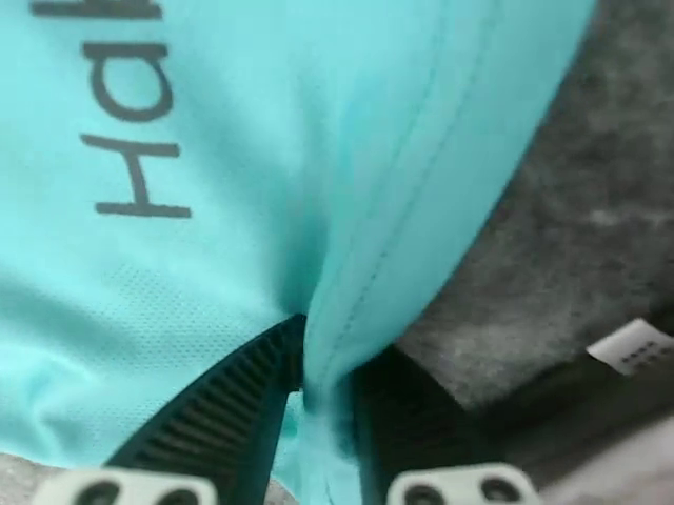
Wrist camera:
range to the spot at [80, 383] ... 0.13 m
the spot at [457, 480] depth estimate ... 0.07 m
camera range to the spot at [161, 220] ... 0.10 m
camera range to the teal shirt at pixel [264, 158] ... 0.09 m
nearest pick (the spot at [97, 178], the spot at [566, 377]) ... the spot at [97, 178]
measured distance the teal shirt at pixel [264, 158] to the spot at [161, 220] ... 0.03 m
the spot at [124, 321] camera distance ... 0.12 m
